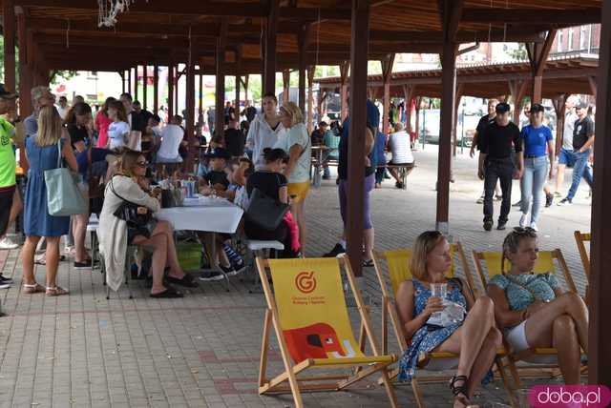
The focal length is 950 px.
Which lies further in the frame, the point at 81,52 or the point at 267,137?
the point at 81,52

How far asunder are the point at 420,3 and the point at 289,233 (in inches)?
254

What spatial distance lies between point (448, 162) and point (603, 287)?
345 inches

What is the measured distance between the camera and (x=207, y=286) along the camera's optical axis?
8344 millimetres

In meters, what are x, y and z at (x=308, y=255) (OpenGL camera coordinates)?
(0.04, -0.56, -10.12)

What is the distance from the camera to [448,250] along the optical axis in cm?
514

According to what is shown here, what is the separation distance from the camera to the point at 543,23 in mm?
12516

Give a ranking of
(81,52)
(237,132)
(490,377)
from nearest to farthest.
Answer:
1. (490,377)
2. (237,132)
3. (81,52)

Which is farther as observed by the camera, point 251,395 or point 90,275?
point 90,275

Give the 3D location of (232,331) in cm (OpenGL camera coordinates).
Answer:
(-51, -90, -664)

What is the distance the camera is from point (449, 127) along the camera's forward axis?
11625mm

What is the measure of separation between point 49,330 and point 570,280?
3499 mm

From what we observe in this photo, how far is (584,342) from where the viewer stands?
476 centimetres

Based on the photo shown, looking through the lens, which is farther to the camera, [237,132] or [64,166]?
[237,132]

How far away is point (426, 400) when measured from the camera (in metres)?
5.06

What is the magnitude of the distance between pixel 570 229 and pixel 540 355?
329 inches

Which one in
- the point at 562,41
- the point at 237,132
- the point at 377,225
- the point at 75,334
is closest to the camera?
the point at 75,334

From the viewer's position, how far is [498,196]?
16.7 meters

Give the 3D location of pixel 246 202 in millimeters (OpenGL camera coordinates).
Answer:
(-508, 12, -8180)

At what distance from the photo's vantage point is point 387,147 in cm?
1991

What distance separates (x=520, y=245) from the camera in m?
5.21

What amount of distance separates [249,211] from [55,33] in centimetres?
1276

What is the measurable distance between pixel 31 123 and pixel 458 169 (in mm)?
17872
